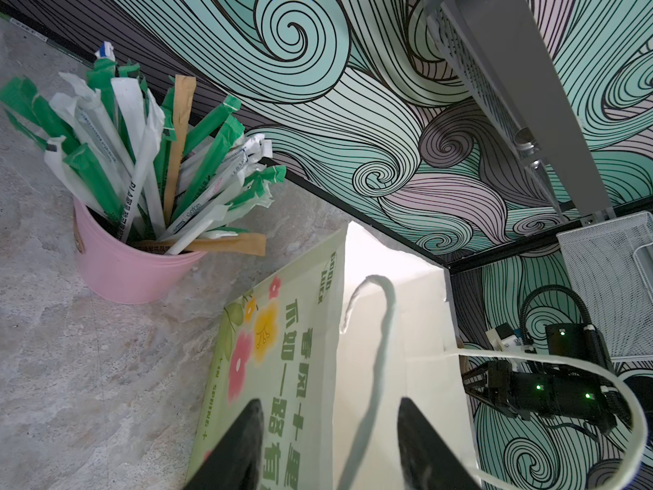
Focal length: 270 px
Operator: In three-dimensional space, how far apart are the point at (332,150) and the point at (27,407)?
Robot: 19.8 in.
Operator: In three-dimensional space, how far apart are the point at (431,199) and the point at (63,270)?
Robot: 25.4 in.
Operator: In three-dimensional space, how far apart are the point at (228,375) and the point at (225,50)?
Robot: 15.6 in.
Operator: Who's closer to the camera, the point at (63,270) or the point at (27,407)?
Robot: The point at (27,407).
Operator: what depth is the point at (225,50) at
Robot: 15.4 in.
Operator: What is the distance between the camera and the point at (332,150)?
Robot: 21.0 in.
